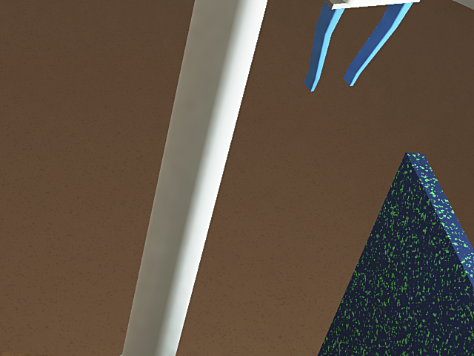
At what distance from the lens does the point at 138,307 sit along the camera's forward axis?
93.6cm

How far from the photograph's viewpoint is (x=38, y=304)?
7.102 ft

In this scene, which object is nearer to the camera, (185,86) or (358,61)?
(185,86)

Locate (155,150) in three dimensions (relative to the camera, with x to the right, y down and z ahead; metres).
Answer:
(-0.189, -0.065, 2.684)

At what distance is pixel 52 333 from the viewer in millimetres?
2114

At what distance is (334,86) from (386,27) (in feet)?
6.622

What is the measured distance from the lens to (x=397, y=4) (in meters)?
1.142

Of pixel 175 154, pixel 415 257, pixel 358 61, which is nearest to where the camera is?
pixel 175 154

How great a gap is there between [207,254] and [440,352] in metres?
1.416

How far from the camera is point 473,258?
1023 millimetres

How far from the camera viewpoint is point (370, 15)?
11.845 ft

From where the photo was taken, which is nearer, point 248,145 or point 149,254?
point 149,254

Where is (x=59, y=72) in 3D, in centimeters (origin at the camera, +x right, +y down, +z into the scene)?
(-43.9, -26.1, 284.3)

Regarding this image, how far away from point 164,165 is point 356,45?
2.637 m

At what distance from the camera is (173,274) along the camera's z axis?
0.894 meters

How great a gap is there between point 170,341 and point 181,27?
2.313 meters

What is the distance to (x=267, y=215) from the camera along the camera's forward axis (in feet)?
8.516

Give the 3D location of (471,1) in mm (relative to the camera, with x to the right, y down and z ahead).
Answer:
(787, -591, 3861)

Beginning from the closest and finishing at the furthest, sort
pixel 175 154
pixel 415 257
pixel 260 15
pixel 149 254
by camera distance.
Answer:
pixel 260 15 → pixel 175 154 → pixel 149 254 → pixel 415 257

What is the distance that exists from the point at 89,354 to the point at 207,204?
1.309 metres

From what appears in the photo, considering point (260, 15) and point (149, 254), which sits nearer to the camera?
point (260, 15)

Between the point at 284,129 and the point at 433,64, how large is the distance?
741 millimetres

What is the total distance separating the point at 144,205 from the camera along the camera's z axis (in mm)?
2499
